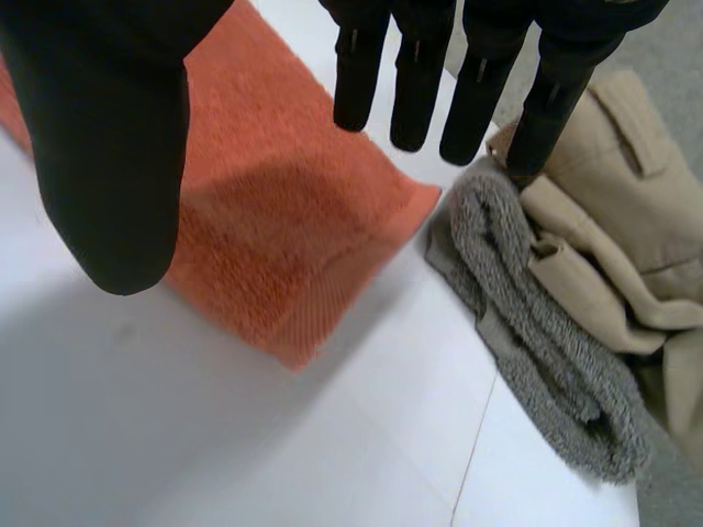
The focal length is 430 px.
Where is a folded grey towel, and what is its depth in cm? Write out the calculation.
Position in the image: (539, 328)
Opposite edges: (449, 190), (630, 480)
Size in the image = √((630 - 449)² + (480 - 190)²) = 342 px
True size ≈ 18.2 cm
Depth = focal length × true size / size in the image = 430 × 18.2 / 342 = 22.9 cm
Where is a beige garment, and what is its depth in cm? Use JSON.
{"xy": [615, 221], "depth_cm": 20.8}
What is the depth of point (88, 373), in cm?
12.1
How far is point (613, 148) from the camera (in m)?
0.201
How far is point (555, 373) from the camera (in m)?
0.238
